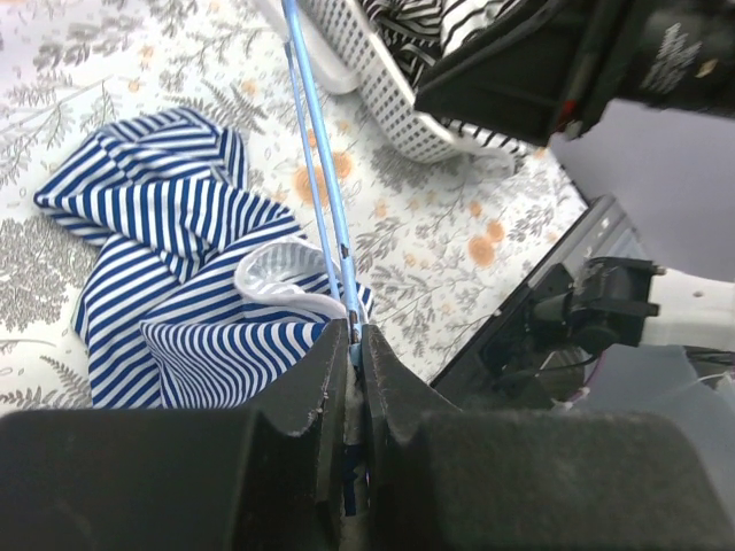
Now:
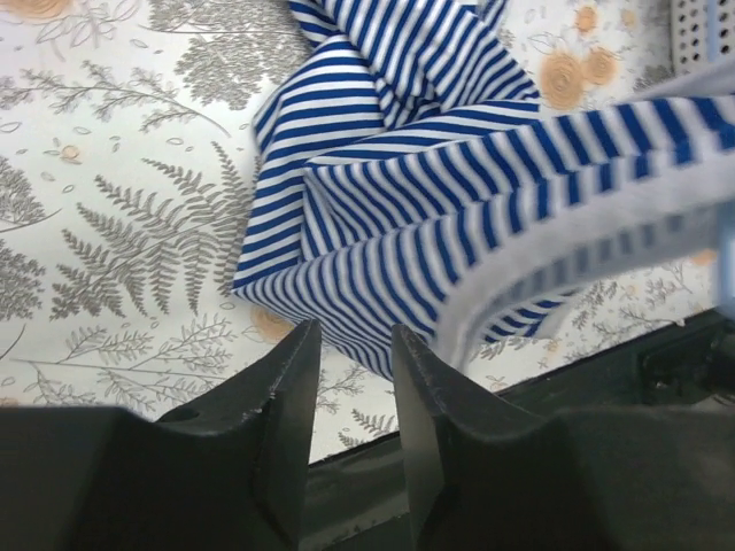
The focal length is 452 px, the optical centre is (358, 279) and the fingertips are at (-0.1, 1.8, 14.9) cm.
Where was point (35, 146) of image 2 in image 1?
out of view
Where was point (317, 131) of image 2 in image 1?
[125, 312]
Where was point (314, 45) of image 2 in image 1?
[99, 247]
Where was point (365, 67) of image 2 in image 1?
[147, 247]
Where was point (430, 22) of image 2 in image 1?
[178, 200]
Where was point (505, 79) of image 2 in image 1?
[258, 210]
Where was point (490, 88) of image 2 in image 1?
[251, 220]
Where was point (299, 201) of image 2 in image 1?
[132, 373]
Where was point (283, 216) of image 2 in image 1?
[122, 390]
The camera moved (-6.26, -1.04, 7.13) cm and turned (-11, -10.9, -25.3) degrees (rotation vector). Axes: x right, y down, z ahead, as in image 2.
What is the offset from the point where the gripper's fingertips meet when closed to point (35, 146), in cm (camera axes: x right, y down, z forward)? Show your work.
Match in image 1: out of view, so can't triangulate
Depth by eye ≈ 25.7 cm
Right of the camera ≈ -18.7 cm
Down from the camera ≈ -7.7 cm
Offset = (right, down, depth) - fingertips = (-18.7, -7.7, 25.7) - (-0.1, 1.8, 14.9) = (-18.6, -9.5, 10.8) cm
Would the fingertips close on that exact spot? no
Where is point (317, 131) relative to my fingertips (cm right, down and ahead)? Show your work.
Match in image 1: (125, 312)
Lens distortion: small
With the camera's turn undone = (125, 312) rotated by (11, 10.9, 25.3) degrees = (245, 148)
Shift in x = 245 - 317 = -72 px
Pixels from centre = 245 - 358 = -113 px
Depth = (focal length × move right - pixels from centre × move ahead) / shift = (452 × (-6.26) - (-113) × 7.13) / (-72) = (-2829.52 - (-805.69)) / (-72) = -2023.83 / (-72) = 28.1 cm
Right of the camera = (x - centre x) × depth / focal length = (317 - 358) × 28.1 / 452 = -2.5 cm
Down from the camera = (y - centre y) × depth / focal length = (131 - 279) × 28.1 / 452 = -9.2 cm
Offset = (right, down, depth) - fingertips = (-2.5, -9.2, 28.1) - (-0.1, 1.8, 14.9) = (-2.4, -11.0, 13.2) cm
Would the fingertips close on that exact spot? no
